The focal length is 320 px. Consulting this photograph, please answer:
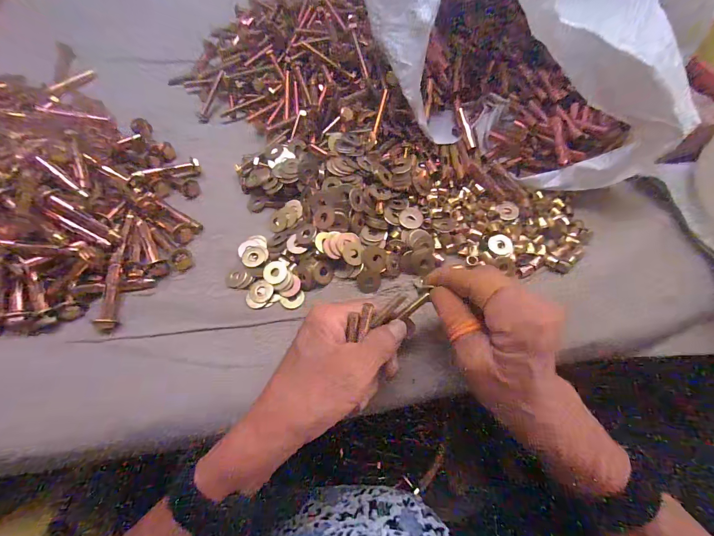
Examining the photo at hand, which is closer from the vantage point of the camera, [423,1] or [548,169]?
[423,1]

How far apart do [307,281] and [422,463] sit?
0.215m

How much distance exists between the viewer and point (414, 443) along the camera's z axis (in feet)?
1.061

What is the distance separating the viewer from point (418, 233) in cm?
29.2

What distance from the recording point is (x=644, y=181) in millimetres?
294

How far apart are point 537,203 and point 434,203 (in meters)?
0.097

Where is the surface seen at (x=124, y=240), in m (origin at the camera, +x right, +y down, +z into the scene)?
(-0.216, -0.026, 0.295)

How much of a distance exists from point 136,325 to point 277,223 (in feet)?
0.492

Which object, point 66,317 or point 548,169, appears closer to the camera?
point 66,317

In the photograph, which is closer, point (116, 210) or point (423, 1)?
point (423, 1)

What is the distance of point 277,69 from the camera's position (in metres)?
0.375

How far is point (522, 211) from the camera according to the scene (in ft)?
0.990

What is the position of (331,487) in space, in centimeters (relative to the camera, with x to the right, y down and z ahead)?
(-2.5, 21.0, 30.4)

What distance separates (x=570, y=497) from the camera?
251 millimetres

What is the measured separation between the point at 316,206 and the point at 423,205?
106mm

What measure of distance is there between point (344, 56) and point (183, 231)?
0.797 feet

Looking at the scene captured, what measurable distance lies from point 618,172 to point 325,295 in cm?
27.5

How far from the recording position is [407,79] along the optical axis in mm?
290

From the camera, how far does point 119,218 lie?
1.014 ft

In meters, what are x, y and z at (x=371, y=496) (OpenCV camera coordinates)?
(0.014, 0.220, 0.305)

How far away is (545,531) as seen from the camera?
10.02 inches
